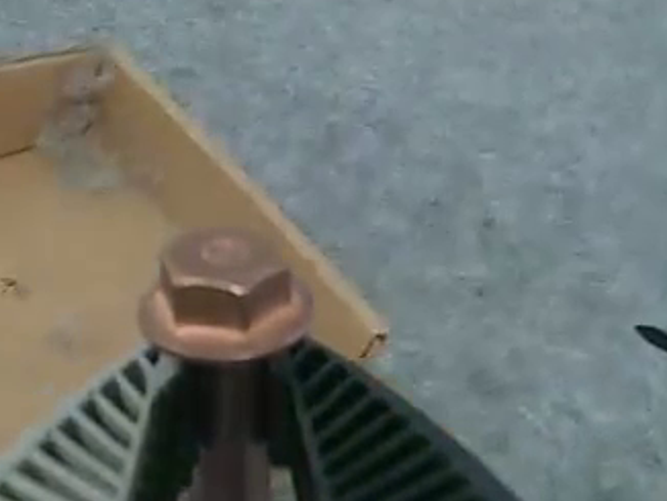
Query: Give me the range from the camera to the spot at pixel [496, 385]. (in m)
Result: 0.32 m
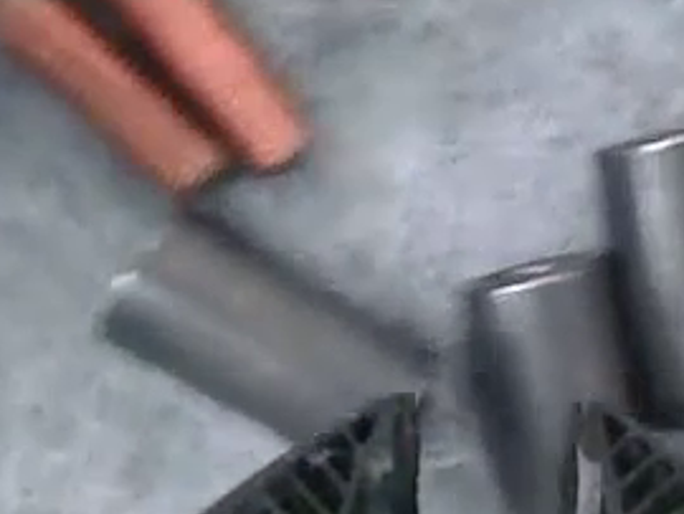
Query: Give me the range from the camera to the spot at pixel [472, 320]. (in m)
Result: 0.13 m
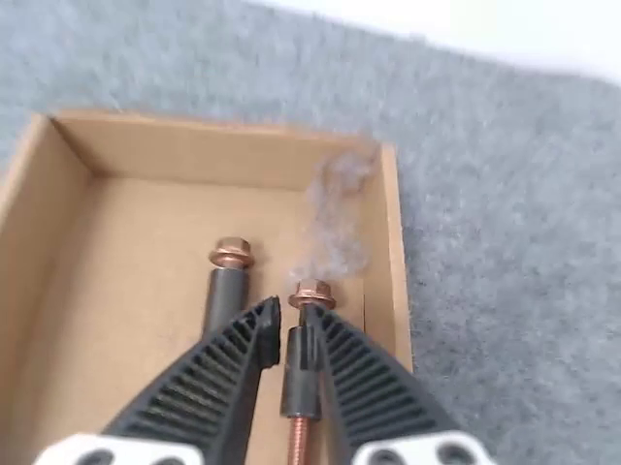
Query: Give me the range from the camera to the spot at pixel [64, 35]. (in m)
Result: 0.28 m
